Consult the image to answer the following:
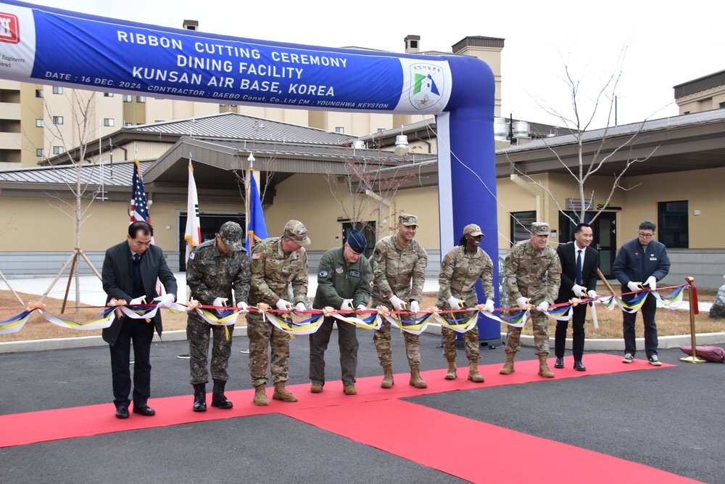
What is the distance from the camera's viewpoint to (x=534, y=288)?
8602mm

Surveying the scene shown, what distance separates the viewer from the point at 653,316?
927 centimetres

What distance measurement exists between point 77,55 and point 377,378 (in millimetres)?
5301

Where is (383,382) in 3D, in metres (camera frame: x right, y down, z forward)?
(0.25, 1.63, 7.73)

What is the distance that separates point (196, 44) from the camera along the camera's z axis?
28.0ft

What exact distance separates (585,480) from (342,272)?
3627mm

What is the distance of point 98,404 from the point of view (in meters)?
6.93

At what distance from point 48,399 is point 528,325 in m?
8.55

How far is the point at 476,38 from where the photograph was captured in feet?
129

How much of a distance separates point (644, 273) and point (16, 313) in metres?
13.1

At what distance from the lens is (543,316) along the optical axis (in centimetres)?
849

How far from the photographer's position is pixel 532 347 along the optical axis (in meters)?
11.1

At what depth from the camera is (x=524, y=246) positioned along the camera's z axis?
8555 millimetres

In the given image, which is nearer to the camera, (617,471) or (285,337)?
(617,471)

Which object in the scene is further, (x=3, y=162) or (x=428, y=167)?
(x=3, y=162)

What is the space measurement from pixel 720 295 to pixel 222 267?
10542 mm

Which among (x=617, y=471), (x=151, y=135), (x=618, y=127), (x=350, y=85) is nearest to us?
(x=617, y=471)

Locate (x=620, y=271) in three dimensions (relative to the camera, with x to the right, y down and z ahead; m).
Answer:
(3.70, 0.41, 9.50)

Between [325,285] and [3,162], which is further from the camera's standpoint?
[3,162]

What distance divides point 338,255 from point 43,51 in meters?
4.11

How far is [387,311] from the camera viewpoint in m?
7.39

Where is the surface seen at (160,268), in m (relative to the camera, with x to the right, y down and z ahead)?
(-2.02, 0.27, 6.65)

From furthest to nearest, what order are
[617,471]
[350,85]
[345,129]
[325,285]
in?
1. [345,129]
2. [350,85]
3. [325,285]
4. [617,471]
